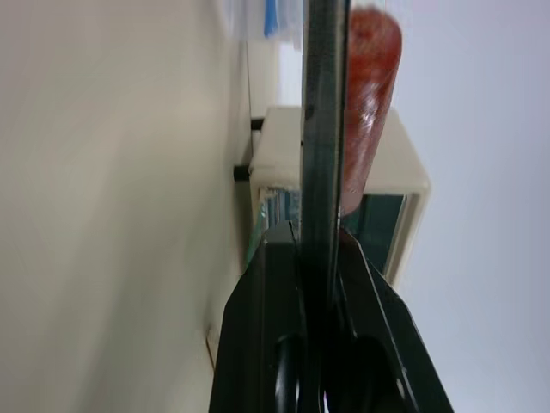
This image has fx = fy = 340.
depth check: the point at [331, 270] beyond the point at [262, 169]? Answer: no
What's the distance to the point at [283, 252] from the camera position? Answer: Looking through the camera, the point at [283, 252] is about 6.9 cm away.
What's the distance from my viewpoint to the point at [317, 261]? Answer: The photo places the point at [317, 261] at a depth of 6.4 cm.
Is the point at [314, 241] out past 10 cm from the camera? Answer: no
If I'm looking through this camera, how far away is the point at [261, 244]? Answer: From the lens, the point at [261, 244] is about 7.3 cm away.
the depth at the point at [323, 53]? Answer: The estimated depth of the point at [323, 53] from the camera is 5.7 cm.
